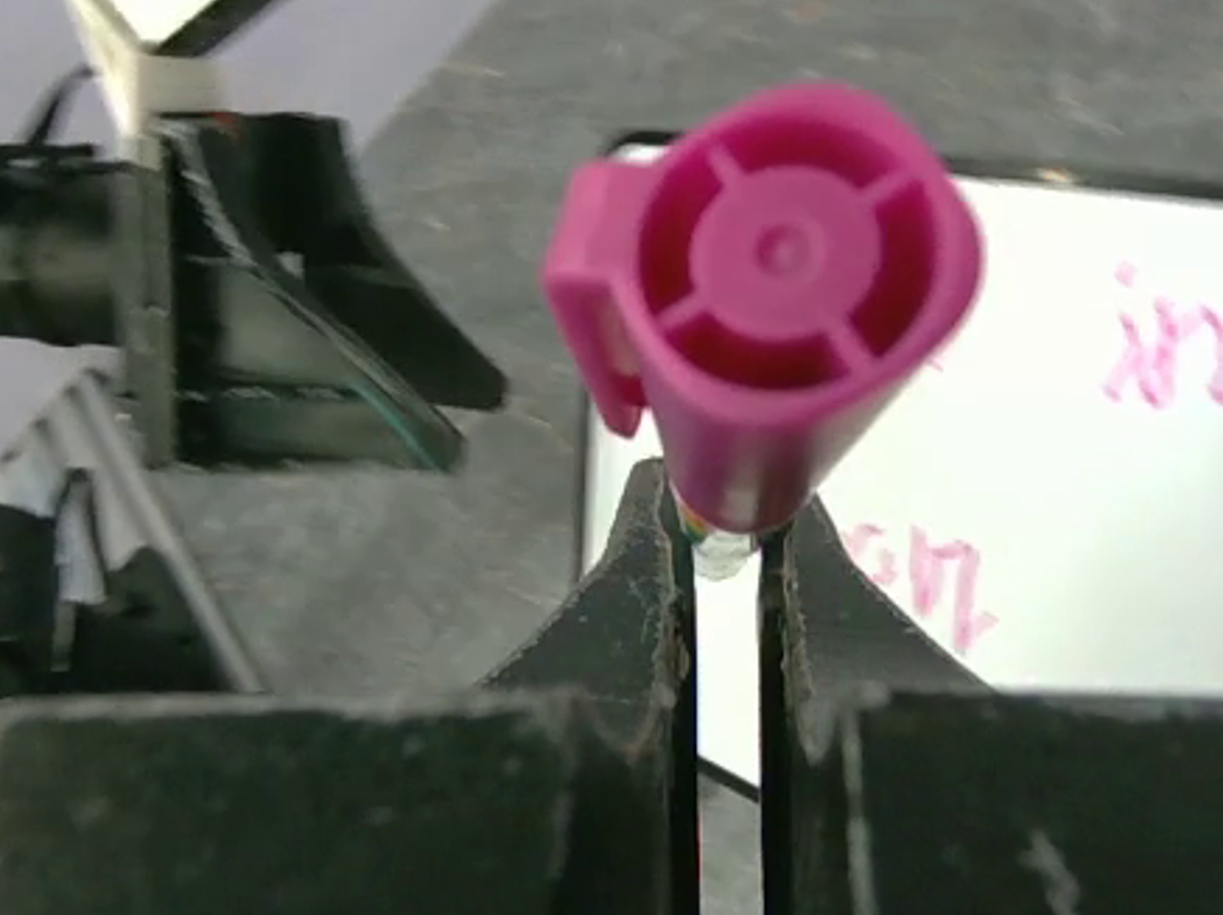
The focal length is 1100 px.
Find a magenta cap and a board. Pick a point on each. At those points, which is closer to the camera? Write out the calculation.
Magenta cap: pixel (748, 286), depth: about 5.4 cm
Board: pixel (1221, 449), depth: about 25.7 cm
Comparison: 5.4 < 25.7
Closer to the camera: magenta cap
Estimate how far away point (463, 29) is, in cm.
82.3
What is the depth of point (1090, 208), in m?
0.269
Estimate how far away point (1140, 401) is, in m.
0.266
